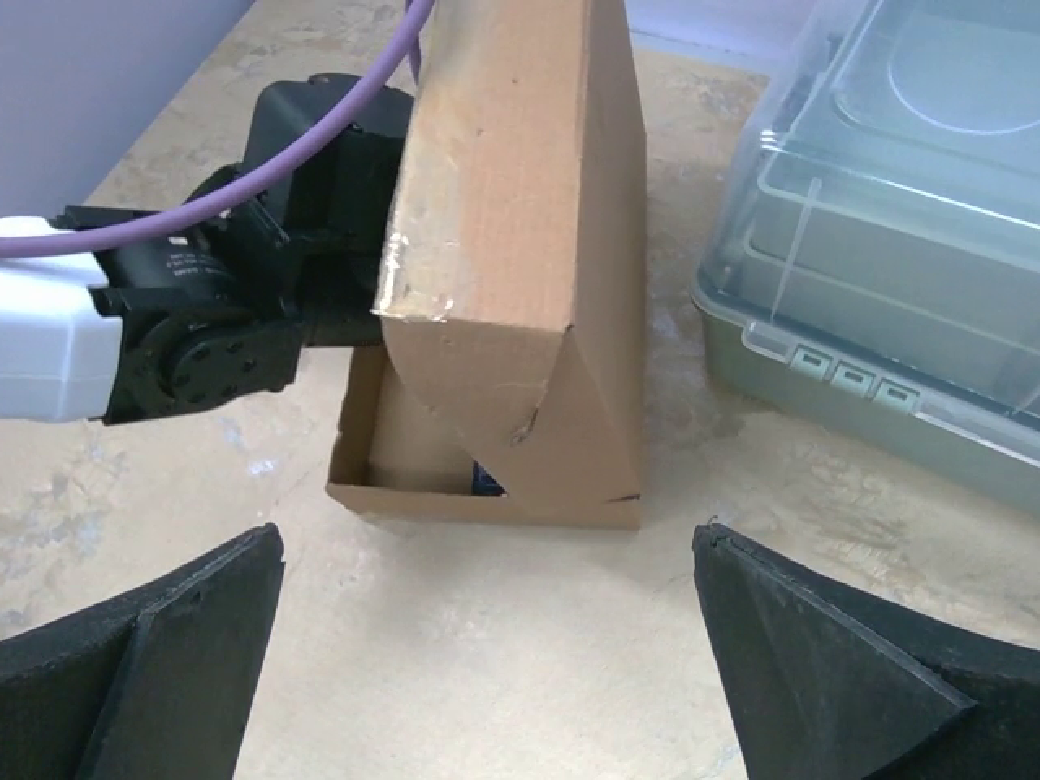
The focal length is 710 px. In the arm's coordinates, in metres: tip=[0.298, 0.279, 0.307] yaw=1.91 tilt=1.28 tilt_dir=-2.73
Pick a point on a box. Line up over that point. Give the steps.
Box: at (496, 389)
Where the gripper would land: (595, 664)
Gap right in the picture ~ -0.015 m
Gap up in the picture ~ 0.074 m
Picture right, in the arm's axes = (cos(yaw), sin(yaw)) = (cos(1.91), sin(1.91)) = (-0.333, 0.943)
Picture up, in the arm's axes = (-sin(yaw), cos(yaw)) = (-0.943, -0.333)
Move = gap right * picture right + gap up * picture up = -0.015 * (-0.333, 0.943) + 0.074 * (-0.943, -0.333) = (-0.065, -0.039) m
Target = tip + move = (0.298, 0.279) + (-0.065, -0.039) = (0.233, 0.240) m
Length of the move = sqrt((-0.065)**2 + (-0.039)**2) = 0.076 m
Lined up before the move (within 0.02 m)? 0.076 >= 0.02, so no
